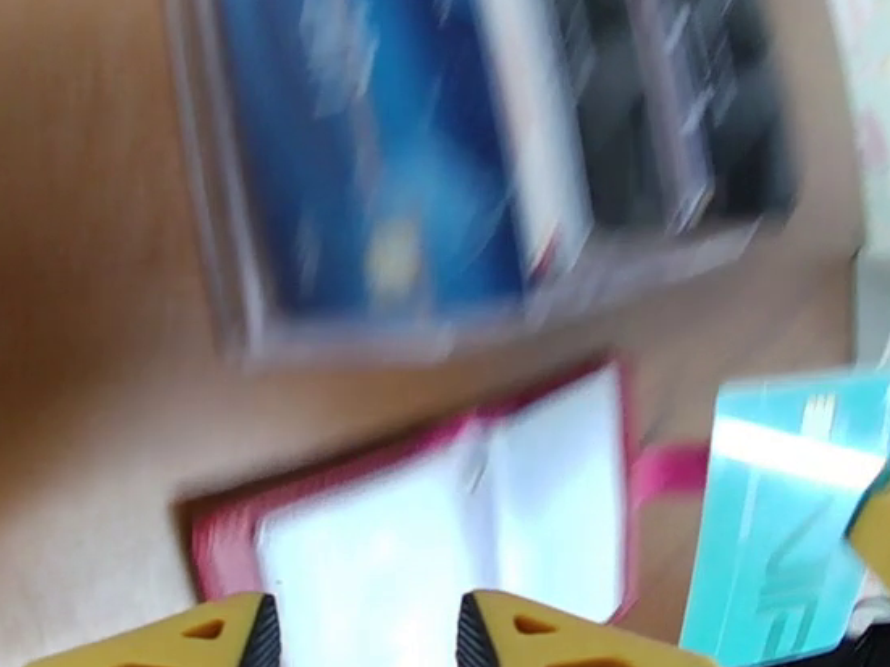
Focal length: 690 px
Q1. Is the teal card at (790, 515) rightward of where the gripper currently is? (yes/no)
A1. yes

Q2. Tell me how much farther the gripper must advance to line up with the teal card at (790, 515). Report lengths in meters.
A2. Roughly 0.024 meters ahead of the tips.

